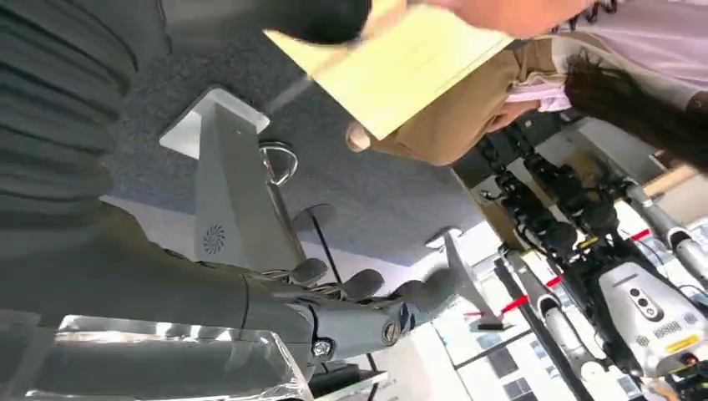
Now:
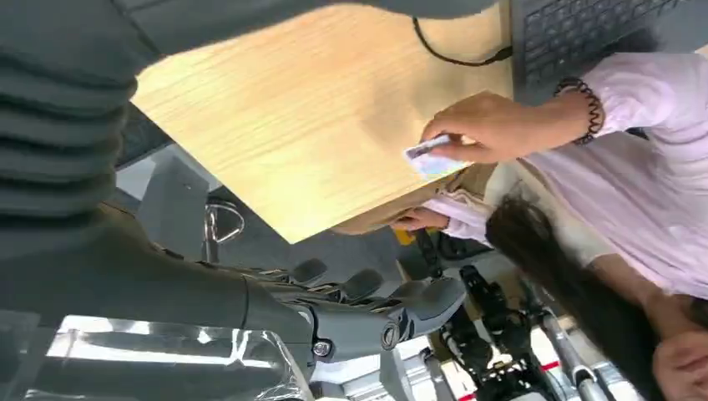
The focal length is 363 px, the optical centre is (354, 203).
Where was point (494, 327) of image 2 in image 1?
[573, 208]
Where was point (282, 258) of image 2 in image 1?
[339, 189]
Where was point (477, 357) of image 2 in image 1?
[561, 240]
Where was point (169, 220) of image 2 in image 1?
[232, 167]
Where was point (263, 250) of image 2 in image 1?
[319, 185]
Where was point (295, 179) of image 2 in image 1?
[382, 54]
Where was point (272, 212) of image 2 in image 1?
[359, 103]
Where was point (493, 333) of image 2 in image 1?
[572, 216]
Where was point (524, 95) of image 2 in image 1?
out of view
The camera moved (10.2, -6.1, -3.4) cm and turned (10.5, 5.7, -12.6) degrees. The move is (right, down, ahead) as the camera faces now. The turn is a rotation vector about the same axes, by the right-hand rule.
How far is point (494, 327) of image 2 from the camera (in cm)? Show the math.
Same point in image 1: (573, 208)
Lens distortion: small
Corrected for the turn = (573, 208) rotated by (-10.5, -5.7, 12.6) degrees = (519, 316)
Shift in x = 519 - 494 = 25 px
Pixels from centre = 519 - 354 = 165 px
Depth = (focal length * move right - pixels from centre * move ahead) / shift = (363 * 10.2 - 165 * (-3.4)) / 25 = (3702.6 - (-561)) / 25 = 4263.6 / 25 = 170.5 cm
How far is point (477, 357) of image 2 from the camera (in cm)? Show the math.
Same point in image 1: (561, 240)
Lens distortion: small
Corrected for the turn = (561, 240) rotated by (-10.5, -5.7, 12.6) degrees = (504, 346)
Shift in x = 504 - 477 = 27 px
Pixels from centre = 504 - 354 = 150 px
Depth = (focal length * move right - pixels from centre * move ahead) / shift = (363 * 10.2 - 150 * (-3.4)) / 27 = (3702.6 - (-510)) / 27 = 4212.6 / 27 = 156.0 cm
